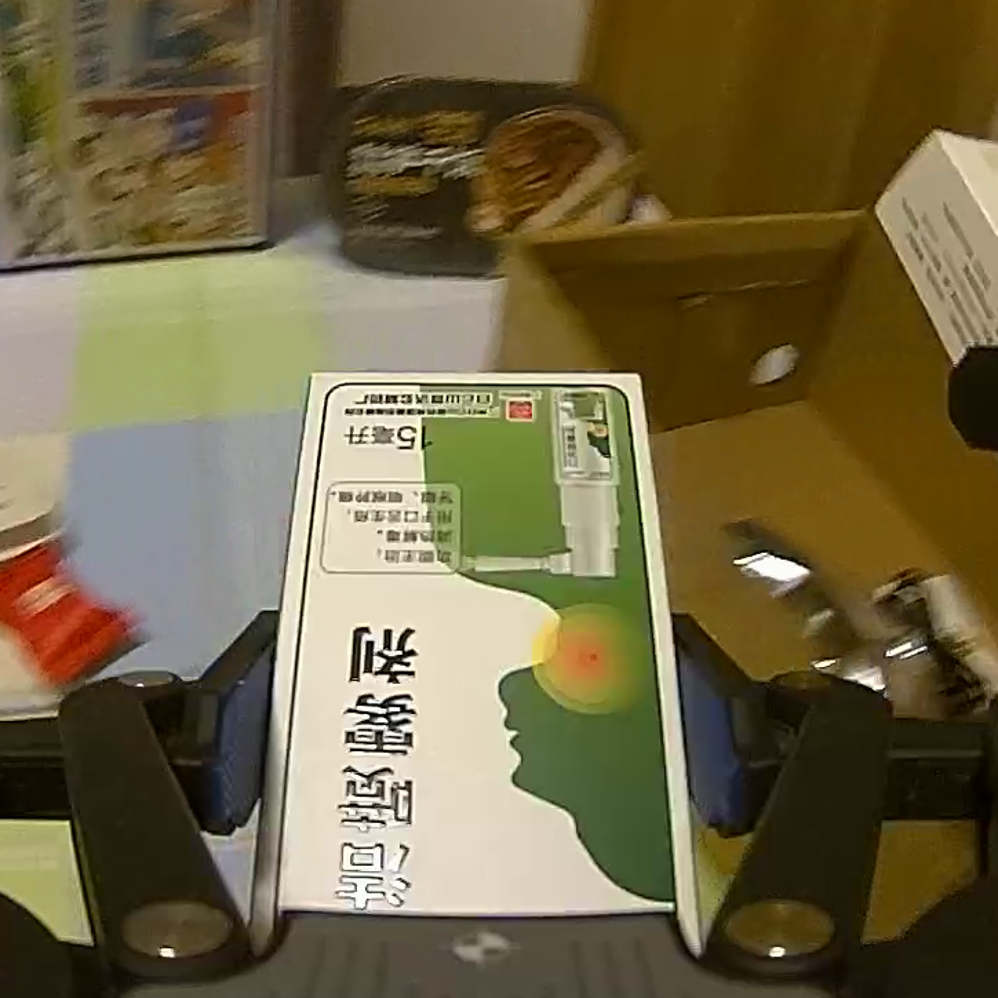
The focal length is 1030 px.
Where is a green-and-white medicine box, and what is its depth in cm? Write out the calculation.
Position in the image: (480, 640)
Edges: (277, 659), (674, 662)
Apparent span = √((674 − 277)² + (662 − 659)²) = 397 px
True span ≈ 5.2 cm
Depth = focal length × true span ÷ apparent span = 1030 × 5.2 ÷ 397 = 13.5 cm
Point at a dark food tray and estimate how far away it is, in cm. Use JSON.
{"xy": [487, 171], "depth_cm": 64.9}
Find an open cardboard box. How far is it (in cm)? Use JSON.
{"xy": [721, 337], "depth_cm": 53.8}
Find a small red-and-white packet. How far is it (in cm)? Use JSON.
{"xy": [25, 585], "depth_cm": 40.1}
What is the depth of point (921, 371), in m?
0.50
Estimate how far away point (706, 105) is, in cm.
85.8
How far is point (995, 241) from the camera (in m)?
0.18
